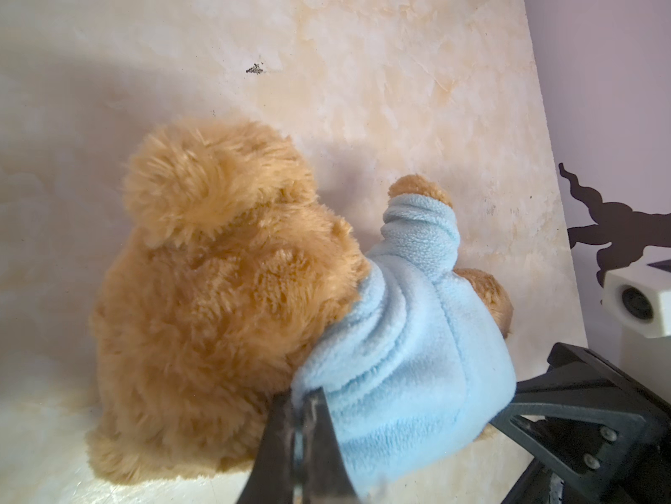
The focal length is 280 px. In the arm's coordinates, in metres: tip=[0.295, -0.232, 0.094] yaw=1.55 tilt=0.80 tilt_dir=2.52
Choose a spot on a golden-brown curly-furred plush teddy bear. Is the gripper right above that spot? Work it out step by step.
Golden-brown curly-furred plush teddy bear: at (219, 305)
Where the gripper would land: (219, 355)
Error right in the picture: about -0.025 m
Error up in the picture: about 0.029 m
Picture right, in the arm's axes = (cos(yaw), sin(yaw)) = (cos(1.55), sin(1.55)) = (0.021, 1.000)
Picture up, in the arm's axes = (-sin(yaw), cos(yaw)) = (-1.000, 0.021)
Move = error right * picture right + error up * picture up = -0.025 * (0.021, 1.000) + 0.029 * (-1.000, 0.021) = (-0.030, -0.024) m
Target = tip + move = (0.295, -0.232) + (-0.030, -0.024) = (0.265, -0.256) m
Length of the move = sqrt((-0.030)^2 + (-0.024)^2) = 0.038 m
Lined up (within 0.02 m)? 0.038 >= 0.02, so no
